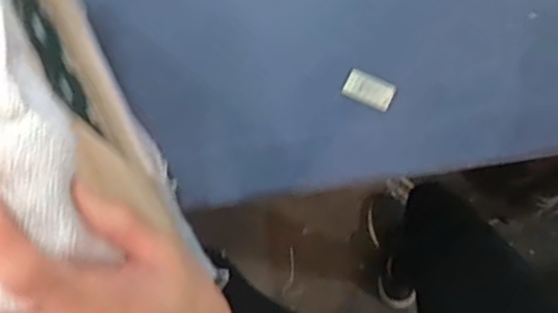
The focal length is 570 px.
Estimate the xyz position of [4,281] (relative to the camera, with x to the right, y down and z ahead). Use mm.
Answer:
(-116, 53, 232)

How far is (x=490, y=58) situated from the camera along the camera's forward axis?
31.68 inches

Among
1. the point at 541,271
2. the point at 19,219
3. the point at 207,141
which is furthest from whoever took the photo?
the point at 541,271

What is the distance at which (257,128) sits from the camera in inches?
29.08

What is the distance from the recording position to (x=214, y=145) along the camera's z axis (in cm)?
73.3

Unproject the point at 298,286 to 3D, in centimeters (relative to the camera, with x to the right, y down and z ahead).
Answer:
(4.8, 33.3, 148.9)

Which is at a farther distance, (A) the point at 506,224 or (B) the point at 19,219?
(A) the point at 506,224

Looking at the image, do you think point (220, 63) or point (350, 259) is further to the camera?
point (350, 259)

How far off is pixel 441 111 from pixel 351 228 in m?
0.74

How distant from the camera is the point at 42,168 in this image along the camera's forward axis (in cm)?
25.3

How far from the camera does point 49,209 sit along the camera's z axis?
252 millimetres

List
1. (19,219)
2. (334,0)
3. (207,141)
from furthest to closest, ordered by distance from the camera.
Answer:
(334,0) → (207,141) → (19,219)

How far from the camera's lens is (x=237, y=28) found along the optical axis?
0.78 m

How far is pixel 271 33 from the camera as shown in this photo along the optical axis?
773 mm

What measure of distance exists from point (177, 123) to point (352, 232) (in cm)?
83.7

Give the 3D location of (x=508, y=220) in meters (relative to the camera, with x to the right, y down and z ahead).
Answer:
(0.582, 0.162, 1.531)

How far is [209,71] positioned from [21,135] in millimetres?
516

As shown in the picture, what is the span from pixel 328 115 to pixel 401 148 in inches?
4.04

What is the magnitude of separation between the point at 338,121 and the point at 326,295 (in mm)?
844

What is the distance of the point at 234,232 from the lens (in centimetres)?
146.5

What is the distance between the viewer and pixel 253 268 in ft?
4.83

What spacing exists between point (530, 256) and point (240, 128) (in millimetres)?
1087

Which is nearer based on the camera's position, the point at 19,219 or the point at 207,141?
the point at 19,219
